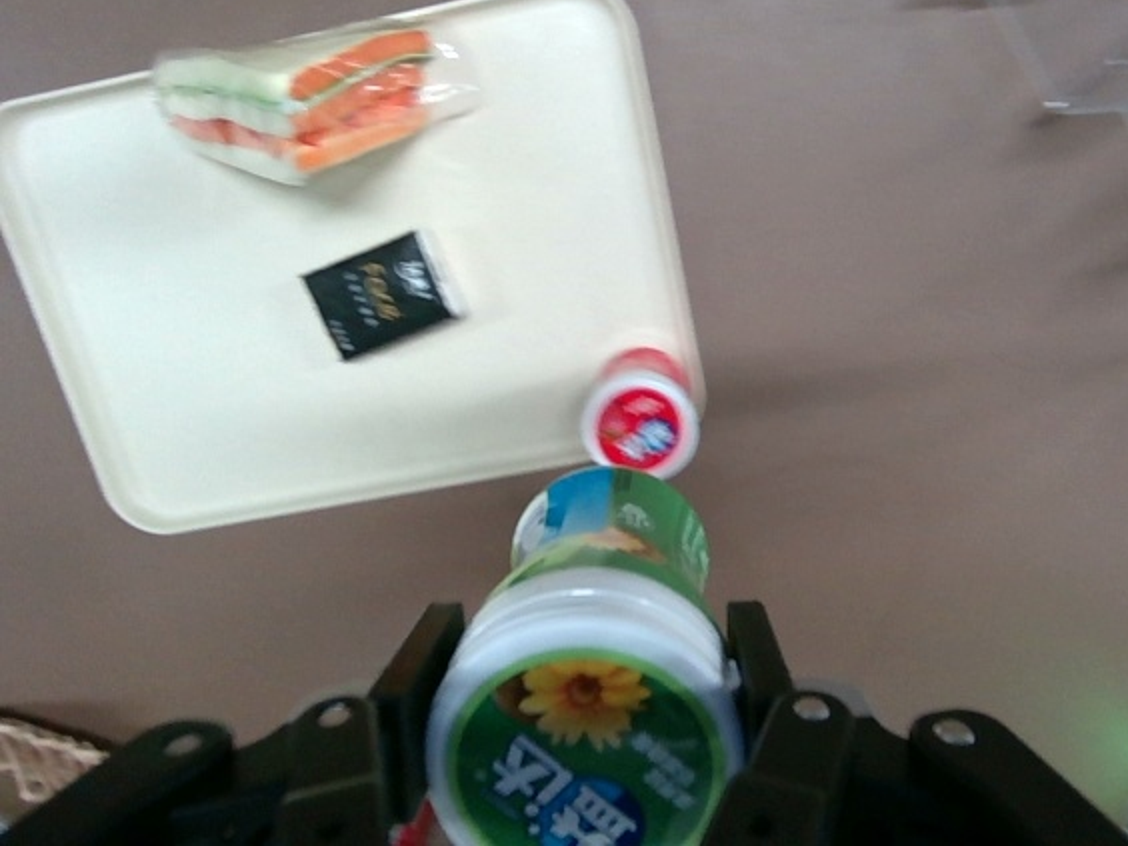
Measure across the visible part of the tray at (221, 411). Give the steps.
Physical size ≈ 38.7 cm
Edge pixels: (44, 338), (666, 198)
Apparent size = √((666 - 44)² + (338 - 198)²) = 638 px
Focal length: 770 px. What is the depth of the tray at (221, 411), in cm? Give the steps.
Depth = focal length · physical size / apparent size = 770 · 38.7 / 638 = 46.7 cm
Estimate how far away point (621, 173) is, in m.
0.43
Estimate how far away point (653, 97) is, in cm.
42.6
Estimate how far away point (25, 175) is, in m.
0.44
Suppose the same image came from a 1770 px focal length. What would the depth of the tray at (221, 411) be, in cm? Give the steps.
Depth = focal length · physical size / apparent size = 1770 · 38.7 / 638 = 107.4 cm
